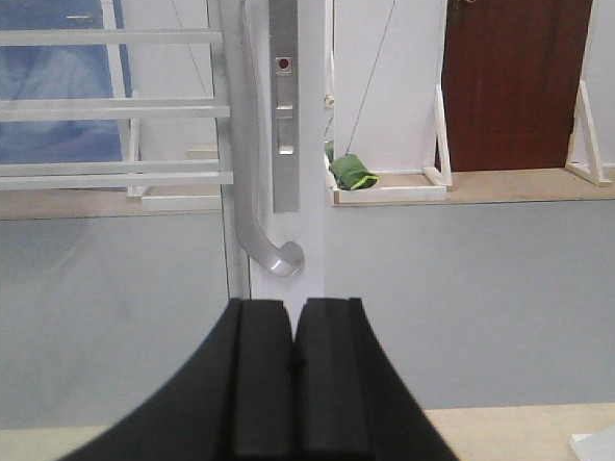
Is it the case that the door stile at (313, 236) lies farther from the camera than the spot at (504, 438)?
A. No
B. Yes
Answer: A
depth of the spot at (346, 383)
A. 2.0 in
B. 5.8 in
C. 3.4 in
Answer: C
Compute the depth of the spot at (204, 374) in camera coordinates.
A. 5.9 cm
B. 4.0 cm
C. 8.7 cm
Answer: C
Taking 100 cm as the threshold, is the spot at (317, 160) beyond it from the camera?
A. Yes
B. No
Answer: B
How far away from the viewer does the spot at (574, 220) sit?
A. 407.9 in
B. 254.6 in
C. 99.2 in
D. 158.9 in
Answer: C
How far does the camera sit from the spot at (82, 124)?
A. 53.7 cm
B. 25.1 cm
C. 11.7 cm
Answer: A
